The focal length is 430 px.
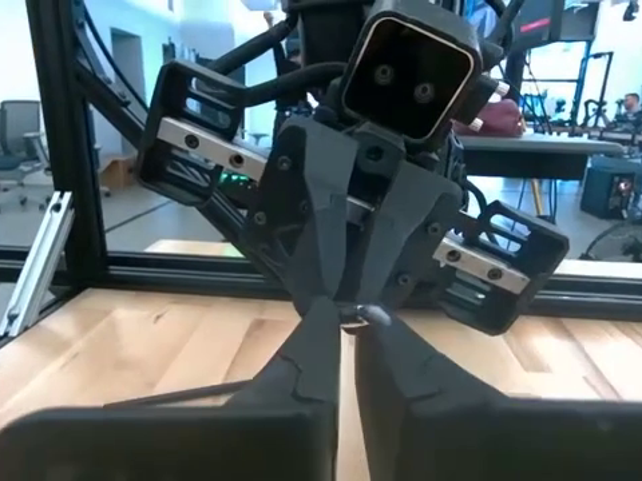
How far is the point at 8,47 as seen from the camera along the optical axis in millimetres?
3980

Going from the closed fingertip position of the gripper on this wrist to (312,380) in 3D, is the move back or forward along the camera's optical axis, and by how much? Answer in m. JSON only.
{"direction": "back", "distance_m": 0.045}

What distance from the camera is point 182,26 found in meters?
4.670

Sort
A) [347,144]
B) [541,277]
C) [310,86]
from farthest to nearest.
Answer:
[310,86] > [541,277] > [347,144]

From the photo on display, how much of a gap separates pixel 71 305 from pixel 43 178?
4.316m

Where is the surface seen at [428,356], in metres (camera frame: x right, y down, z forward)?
(0.018, 0.020, 0.075)

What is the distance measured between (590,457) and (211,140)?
0.169m

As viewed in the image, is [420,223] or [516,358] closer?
[420,223]

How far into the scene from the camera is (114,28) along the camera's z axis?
14.918ft

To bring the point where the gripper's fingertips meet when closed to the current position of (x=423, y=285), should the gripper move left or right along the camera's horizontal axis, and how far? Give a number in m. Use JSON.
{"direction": "right", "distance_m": 0.042}

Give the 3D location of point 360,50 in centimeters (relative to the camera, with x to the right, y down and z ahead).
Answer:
(1.6, -7.7, 17.6)

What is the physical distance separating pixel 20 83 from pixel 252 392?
519.6 cm

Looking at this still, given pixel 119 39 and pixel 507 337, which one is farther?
pixel 119 39

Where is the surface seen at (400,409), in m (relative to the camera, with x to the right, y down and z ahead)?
(0.012, 0.026, 0.066)

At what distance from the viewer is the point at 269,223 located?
0.172 m

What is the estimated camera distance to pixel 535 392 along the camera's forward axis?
0.320 m

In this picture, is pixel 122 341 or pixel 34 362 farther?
pixel 122 341

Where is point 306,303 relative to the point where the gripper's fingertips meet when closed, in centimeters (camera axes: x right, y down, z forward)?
(-1.0, -0.1, 1.5)

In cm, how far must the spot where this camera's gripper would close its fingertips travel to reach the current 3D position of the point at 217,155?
10.3

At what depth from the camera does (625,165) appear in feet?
12.282

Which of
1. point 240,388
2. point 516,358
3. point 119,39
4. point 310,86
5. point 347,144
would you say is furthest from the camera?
point 119,39

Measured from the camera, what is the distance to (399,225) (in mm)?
158

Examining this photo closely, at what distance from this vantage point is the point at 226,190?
19.2 centimetres

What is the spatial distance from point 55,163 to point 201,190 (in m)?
0.313

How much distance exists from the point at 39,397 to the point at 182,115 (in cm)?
23.7

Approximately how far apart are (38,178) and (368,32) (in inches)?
184.33

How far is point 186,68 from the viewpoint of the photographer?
17.1 cm
